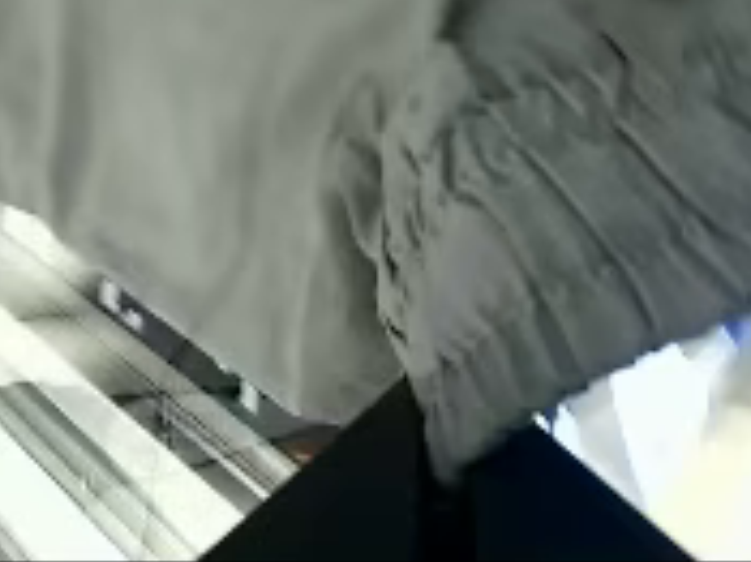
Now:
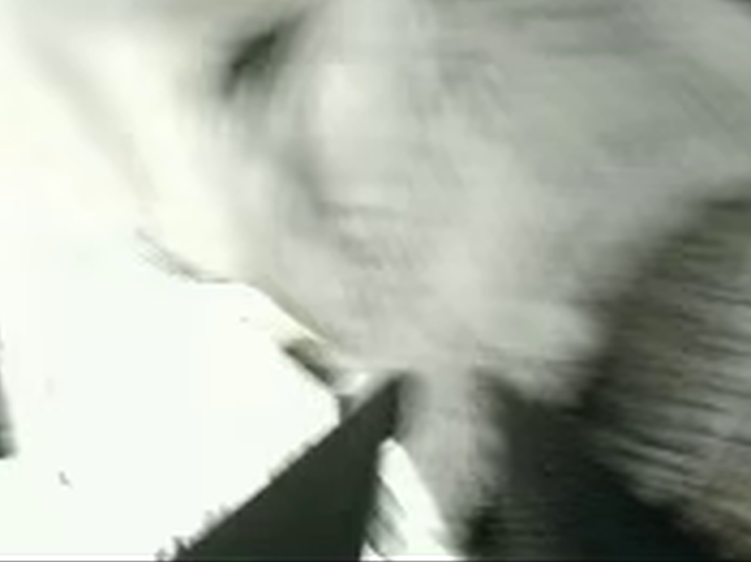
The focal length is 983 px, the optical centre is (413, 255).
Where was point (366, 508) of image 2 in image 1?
on the gripper
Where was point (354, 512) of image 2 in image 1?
on the gripper
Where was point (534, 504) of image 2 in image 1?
on the gripper
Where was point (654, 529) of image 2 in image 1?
on the gripper
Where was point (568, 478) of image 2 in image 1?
on the gripper
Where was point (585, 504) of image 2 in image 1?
on the gripper
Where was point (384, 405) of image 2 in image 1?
on the gripper
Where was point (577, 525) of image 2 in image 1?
on the gripper
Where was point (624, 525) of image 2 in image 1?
on the gripper
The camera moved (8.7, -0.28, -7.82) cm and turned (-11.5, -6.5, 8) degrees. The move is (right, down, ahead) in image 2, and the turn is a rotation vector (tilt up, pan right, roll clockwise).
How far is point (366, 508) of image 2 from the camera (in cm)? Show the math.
Same point in image 1: it moves with the camera, so can't triangulate
Depth ≈ 13.7 cm
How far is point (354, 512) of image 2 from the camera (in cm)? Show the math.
Same point in image 1: it moves with the camera, so can't triangulate
Depth ≈ 13.3 cm
